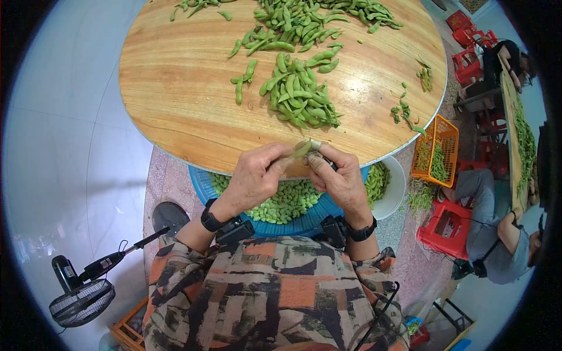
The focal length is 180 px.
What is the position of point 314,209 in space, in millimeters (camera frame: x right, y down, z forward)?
(91, 105, 437)

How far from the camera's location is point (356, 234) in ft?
0.929

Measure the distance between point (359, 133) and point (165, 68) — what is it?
48.3 cm

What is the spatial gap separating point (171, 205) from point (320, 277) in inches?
50.45

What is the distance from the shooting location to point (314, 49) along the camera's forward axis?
1.050 feet

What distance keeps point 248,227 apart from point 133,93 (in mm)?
467

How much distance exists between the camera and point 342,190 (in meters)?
0.239

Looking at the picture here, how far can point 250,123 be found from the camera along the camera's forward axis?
0.331m

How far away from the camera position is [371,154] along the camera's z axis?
0.323 m

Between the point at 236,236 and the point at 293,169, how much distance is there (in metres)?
0.161

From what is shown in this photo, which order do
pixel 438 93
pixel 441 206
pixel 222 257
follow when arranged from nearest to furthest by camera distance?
pixel 222 257 < pixel 438 93 < pixel 441 206

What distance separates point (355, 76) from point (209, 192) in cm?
41.6

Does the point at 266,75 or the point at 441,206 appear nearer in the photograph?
the point at 266,75

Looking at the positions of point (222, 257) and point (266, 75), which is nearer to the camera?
point (222, 257)

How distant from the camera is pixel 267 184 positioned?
25.1 centimetres

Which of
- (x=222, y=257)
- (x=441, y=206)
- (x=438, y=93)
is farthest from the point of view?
(x=441, y=206)

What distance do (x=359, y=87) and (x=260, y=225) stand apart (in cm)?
38.0

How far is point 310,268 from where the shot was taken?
258 mm

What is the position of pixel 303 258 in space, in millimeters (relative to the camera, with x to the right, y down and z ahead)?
(44, 156, 279)

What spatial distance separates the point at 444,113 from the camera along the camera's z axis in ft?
3.303

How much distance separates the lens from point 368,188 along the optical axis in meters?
0.797

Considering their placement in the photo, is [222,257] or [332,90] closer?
[222,257]

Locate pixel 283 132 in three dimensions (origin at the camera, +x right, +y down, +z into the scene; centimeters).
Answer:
(0.9, -6.7, 32.9)
